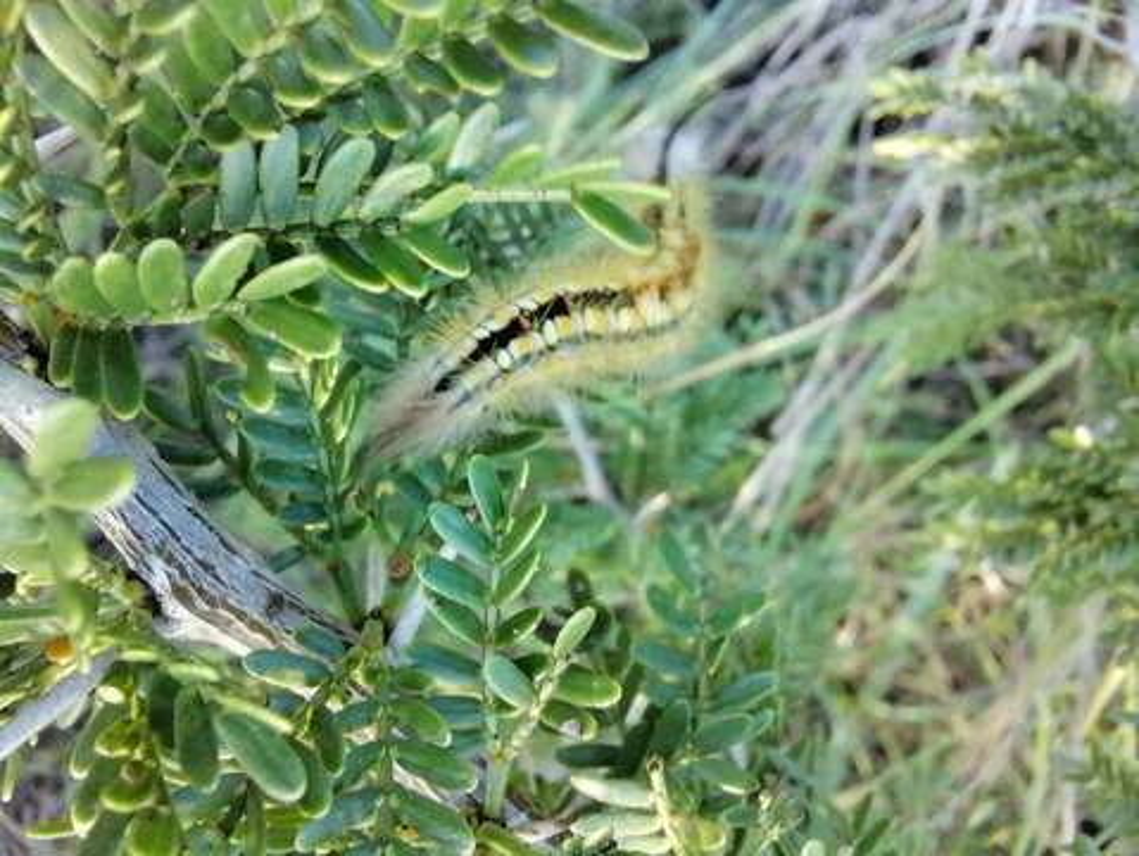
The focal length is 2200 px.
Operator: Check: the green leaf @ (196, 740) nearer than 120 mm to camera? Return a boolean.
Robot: False
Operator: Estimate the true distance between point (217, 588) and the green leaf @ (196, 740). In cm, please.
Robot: 3.3 cm.
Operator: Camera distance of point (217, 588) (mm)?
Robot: 273 mm.
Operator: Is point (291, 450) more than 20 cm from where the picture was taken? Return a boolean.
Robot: True
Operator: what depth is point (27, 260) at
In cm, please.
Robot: 25.5 cm.
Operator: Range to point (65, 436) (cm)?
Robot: 21.2 cm.
